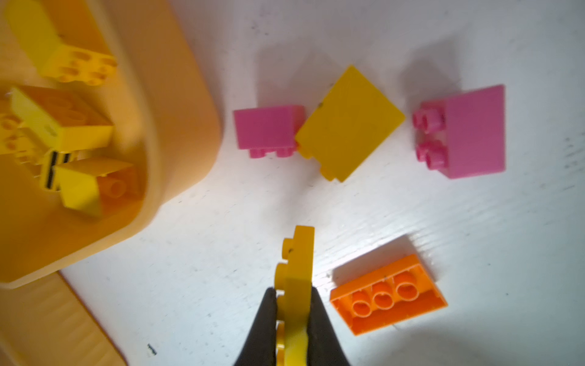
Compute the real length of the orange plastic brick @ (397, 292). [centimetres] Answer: ~6.3 cm.
